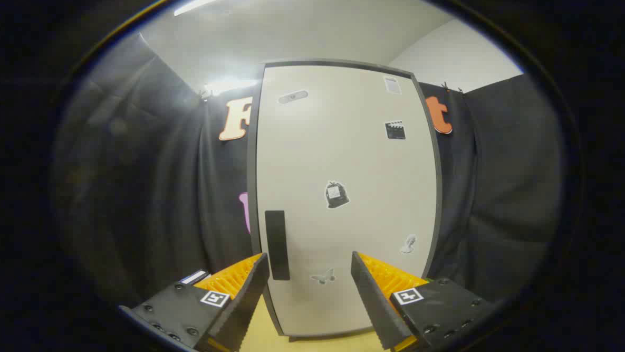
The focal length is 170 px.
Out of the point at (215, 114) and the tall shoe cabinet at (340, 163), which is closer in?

the tall shoe cabinet at (340, 163)

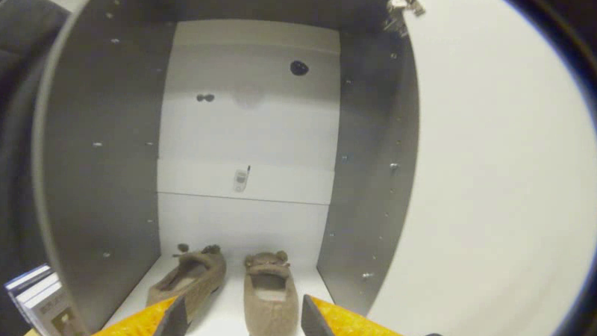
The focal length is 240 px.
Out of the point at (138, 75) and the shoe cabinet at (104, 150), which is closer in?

the shoe cabinet at (104, 150)

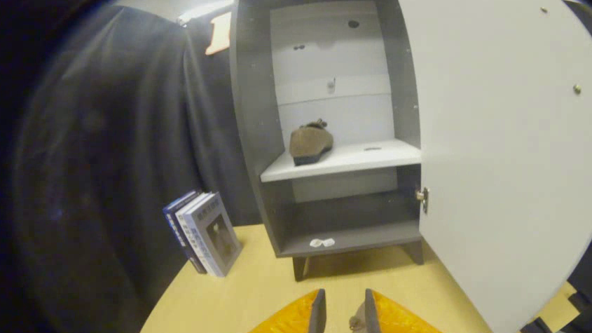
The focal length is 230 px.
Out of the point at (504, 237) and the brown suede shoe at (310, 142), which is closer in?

the point at (504, 237)

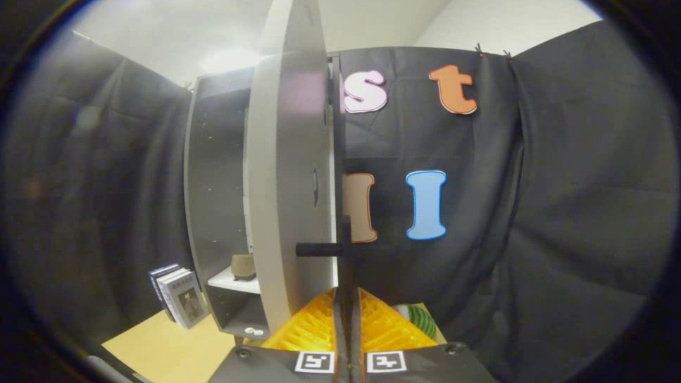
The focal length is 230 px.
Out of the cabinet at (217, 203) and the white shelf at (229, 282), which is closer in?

the white shelf

